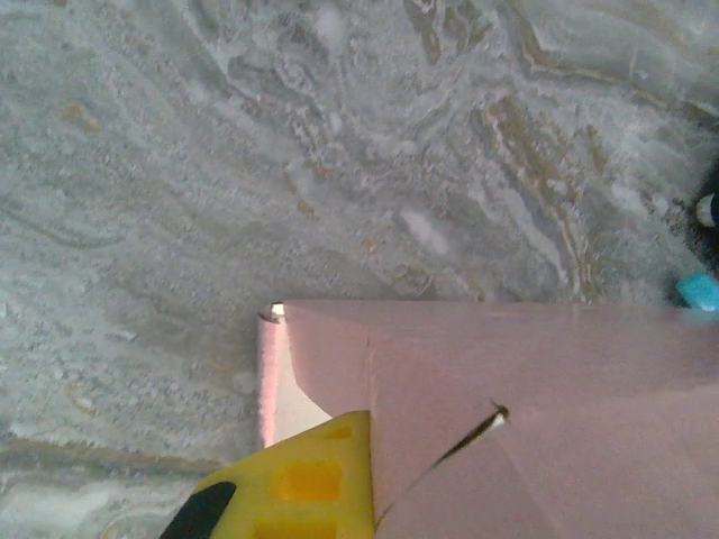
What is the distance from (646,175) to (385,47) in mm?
201

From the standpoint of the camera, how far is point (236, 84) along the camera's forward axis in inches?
7.68

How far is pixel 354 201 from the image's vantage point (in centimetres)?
21.6

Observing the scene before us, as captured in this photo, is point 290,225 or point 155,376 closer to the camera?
point 155,376

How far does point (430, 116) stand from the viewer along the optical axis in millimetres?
233

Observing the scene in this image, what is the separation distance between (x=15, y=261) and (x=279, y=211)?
10.2 cm

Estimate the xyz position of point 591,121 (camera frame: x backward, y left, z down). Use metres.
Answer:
(-0.278, -0.144, -0.094)

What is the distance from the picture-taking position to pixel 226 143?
0.634 ft

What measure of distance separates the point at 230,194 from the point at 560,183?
193 mm

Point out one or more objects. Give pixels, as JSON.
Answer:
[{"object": "pink box", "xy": [539, 393]}]

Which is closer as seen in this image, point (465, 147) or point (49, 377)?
point (49, 377)

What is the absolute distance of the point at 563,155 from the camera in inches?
10.55

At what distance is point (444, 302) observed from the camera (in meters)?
0.227

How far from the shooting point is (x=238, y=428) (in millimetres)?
193

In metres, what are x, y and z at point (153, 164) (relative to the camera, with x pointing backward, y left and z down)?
(-0.182, 0.088, -0.044)

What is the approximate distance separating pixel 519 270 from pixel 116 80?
219 millimetres

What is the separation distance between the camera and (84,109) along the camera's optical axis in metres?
0.173

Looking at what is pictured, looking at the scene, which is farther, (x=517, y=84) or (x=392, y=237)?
(x=517, y=84)
